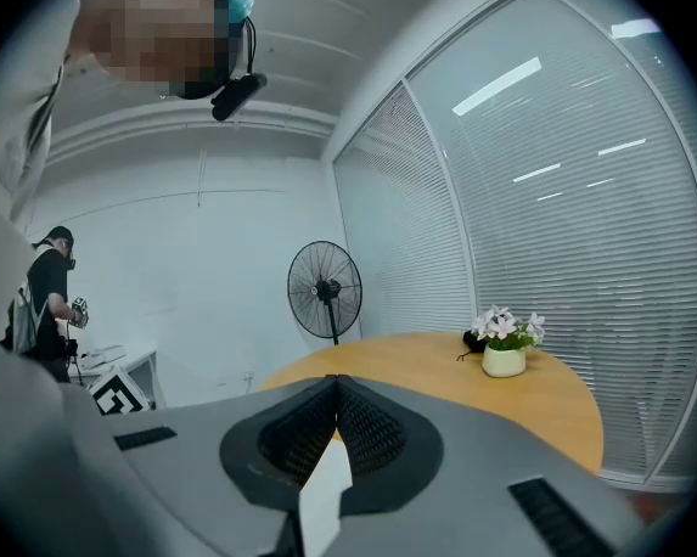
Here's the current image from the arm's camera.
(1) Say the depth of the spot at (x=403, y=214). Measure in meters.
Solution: I'd estimate 1.160 m.
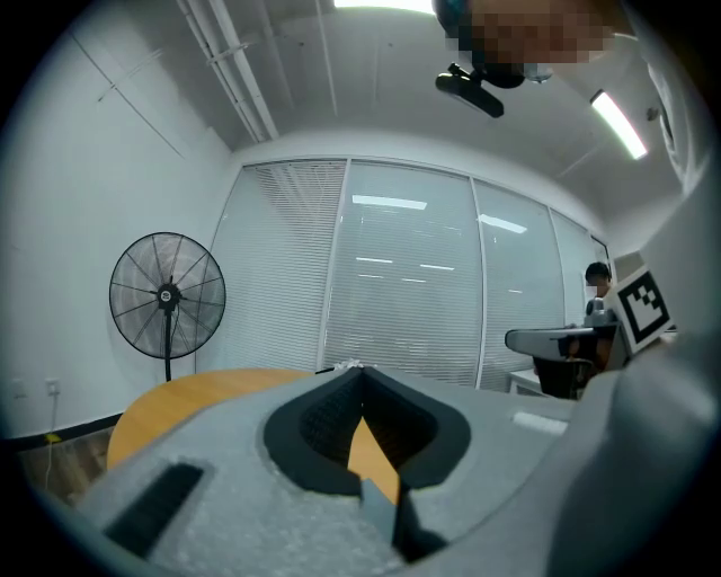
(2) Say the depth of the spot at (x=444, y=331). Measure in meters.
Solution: I'd estimate 1.054 m.
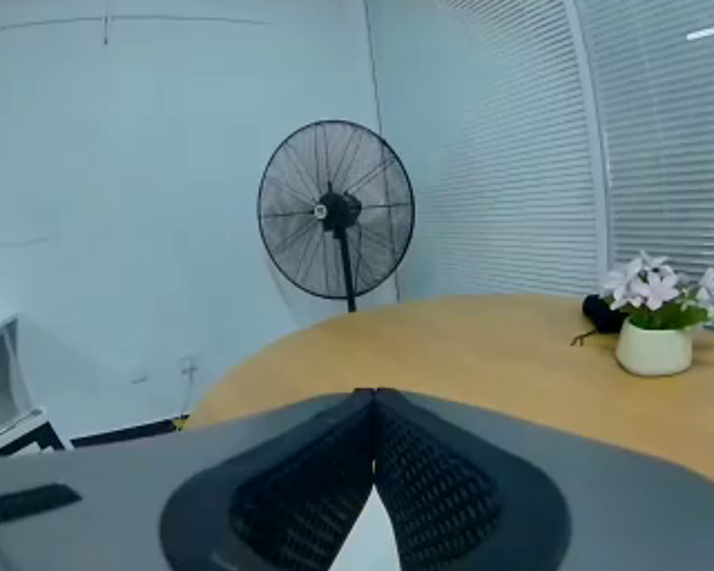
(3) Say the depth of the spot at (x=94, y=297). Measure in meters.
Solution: I'd estimate 1.399 m.
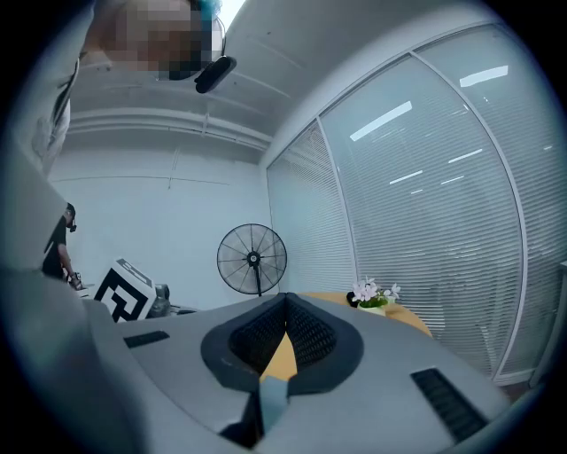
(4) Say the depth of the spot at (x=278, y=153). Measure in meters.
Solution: I'd estimate 1.704 m.
